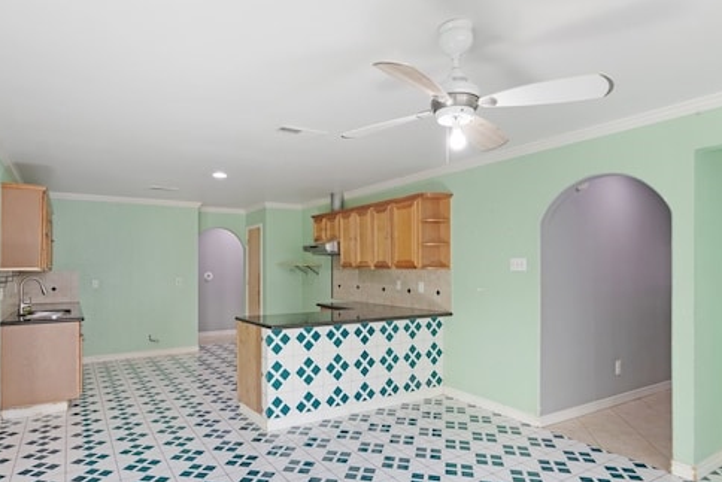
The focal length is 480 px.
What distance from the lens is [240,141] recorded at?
3.91 meters

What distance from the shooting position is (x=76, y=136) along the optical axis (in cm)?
375

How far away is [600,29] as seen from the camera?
2.14 m

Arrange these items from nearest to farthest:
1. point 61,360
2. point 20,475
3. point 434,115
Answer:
1. point 434,115
2. point 20,475
3. point 61,360

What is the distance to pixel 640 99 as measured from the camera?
3.04m

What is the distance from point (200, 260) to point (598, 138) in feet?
24.3

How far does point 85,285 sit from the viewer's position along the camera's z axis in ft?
21.2

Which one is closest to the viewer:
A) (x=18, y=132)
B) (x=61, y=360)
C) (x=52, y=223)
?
(x=18, y=132)

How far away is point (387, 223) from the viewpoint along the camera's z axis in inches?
208

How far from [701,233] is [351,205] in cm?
416

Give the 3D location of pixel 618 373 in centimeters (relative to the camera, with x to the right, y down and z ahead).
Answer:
(251, 130, 473)

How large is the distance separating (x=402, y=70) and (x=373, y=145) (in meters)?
2.38

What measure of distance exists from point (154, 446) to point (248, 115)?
2523 millimetres

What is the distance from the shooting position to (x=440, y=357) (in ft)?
16.3

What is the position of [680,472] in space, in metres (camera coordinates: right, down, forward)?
(2.06, 1.50, 3.11)

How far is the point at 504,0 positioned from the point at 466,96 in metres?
0.37

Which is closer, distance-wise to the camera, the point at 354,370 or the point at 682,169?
the point at 682,169

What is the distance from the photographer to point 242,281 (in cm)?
955

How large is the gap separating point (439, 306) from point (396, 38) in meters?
3.41

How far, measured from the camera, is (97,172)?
5095mm

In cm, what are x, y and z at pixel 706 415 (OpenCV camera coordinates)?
(227, 115, 320)

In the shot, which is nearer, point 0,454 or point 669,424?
point 0,454

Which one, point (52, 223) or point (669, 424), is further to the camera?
point (52, 223)
